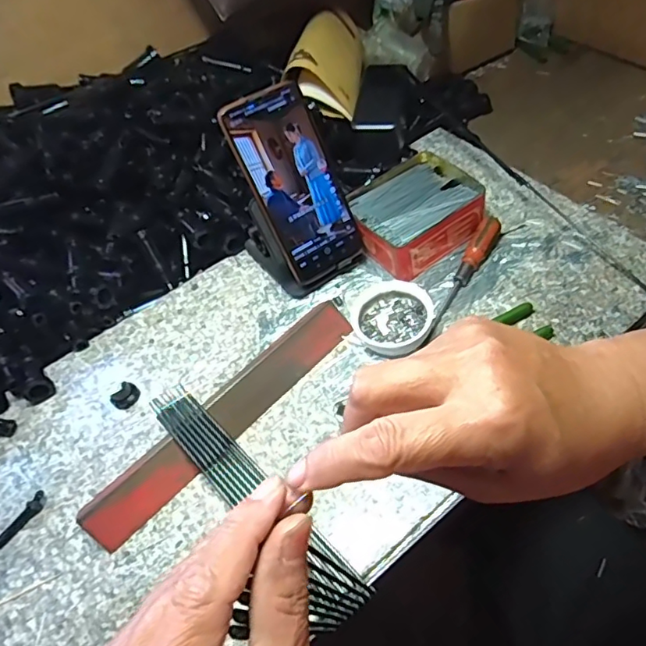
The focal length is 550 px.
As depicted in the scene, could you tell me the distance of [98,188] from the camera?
24.19 inches

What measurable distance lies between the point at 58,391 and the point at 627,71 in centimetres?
84.7

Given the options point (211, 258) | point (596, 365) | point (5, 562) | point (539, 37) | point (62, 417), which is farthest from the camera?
point (539, 37)

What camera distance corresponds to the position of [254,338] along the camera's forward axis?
1.778 feet

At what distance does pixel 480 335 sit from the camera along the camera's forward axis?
20.1cm

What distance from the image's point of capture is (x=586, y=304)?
479 millimetres

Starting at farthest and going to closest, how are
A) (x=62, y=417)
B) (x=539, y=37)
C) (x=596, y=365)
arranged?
(x=539, y=37), (x=62, y=417), (x=596, y=365)

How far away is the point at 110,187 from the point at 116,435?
267mm

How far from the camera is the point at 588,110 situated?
693 mm

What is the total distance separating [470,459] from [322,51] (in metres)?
0.643

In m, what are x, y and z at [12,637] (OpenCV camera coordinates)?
(-0.213, 0.222, 0.421)

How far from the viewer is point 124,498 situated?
0.451m

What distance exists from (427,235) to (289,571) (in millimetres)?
401

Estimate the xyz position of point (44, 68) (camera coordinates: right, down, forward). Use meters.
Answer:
(-0.296, -0.279, 0.660)

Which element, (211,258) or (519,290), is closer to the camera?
(519,290)

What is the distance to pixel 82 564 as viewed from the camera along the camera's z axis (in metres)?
0.442

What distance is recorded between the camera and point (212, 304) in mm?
582

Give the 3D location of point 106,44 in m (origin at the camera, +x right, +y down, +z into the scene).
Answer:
(-0.240, -0.319, 0.680)

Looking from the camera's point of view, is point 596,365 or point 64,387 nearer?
point 596,365

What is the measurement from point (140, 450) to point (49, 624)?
134 mm

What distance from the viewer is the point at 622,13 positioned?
0.736 metres

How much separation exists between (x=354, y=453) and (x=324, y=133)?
52.6 cm

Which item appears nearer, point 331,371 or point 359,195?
point 331,371
